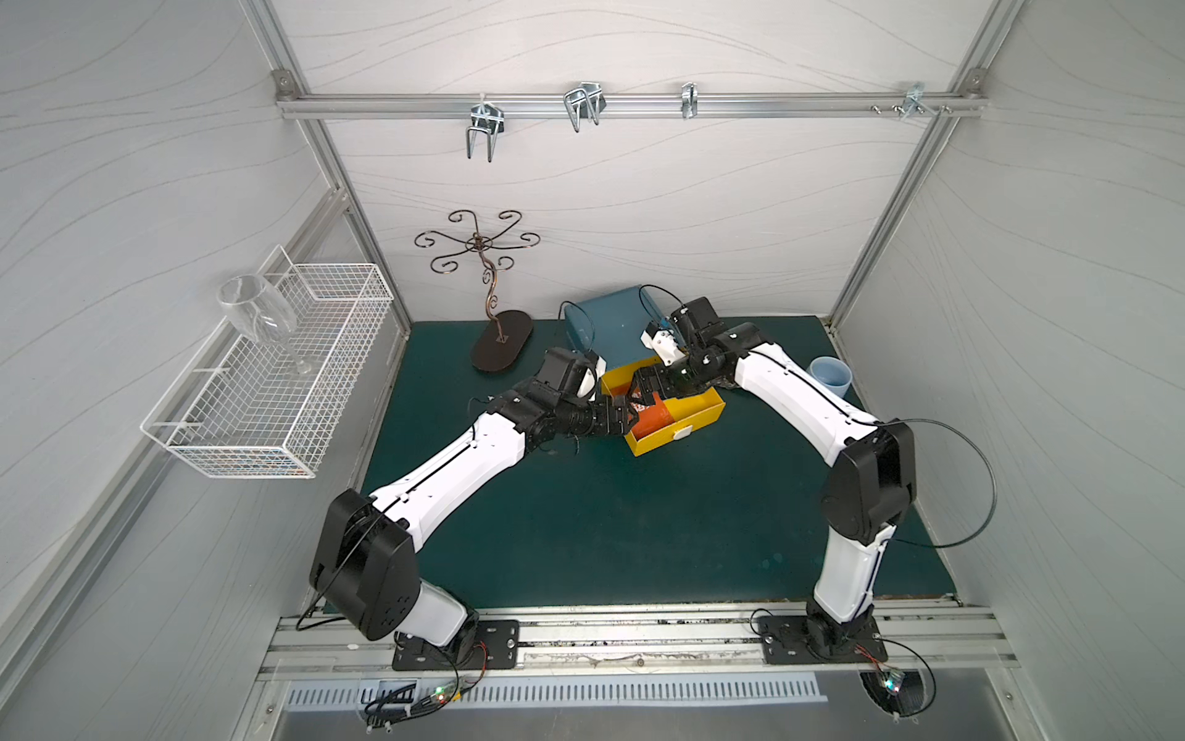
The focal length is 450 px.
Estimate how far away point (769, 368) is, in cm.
59.4
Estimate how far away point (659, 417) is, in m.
0.871
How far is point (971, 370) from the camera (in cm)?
82.1
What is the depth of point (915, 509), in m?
0.964
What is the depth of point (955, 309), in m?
0.860
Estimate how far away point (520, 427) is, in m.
0.561
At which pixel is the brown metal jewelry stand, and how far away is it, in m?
(504, 334), 1.170 m
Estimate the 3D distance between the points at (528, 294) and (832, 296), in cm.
82.1
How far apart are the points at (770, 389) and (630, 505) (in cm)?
44.8
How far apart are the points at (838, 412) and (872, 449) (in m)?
0.066
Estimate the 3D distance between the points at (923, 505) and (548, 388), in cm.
87.2
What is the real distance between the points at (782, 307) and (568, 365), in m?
0.754
